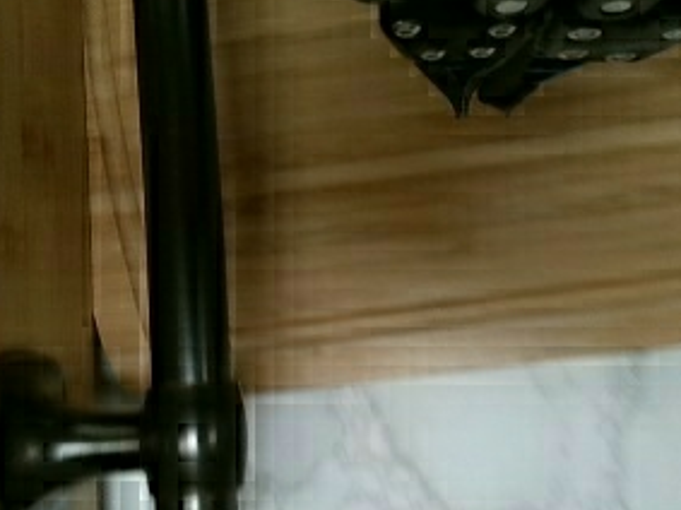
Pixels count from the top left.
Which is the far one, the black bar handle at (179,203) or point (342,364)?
point (342,364)

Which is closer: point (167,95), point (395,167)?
point (167,95)

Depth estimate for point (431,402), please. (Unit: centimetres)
26.9 cm

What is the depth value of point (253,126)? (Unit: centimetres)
27.2 cm

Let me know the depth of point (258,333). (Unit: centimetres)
26.3 cm

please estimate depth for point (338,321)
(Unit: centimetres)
26.2 cm

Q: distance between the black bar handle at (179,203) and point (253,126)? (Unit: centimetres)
7.2 cm

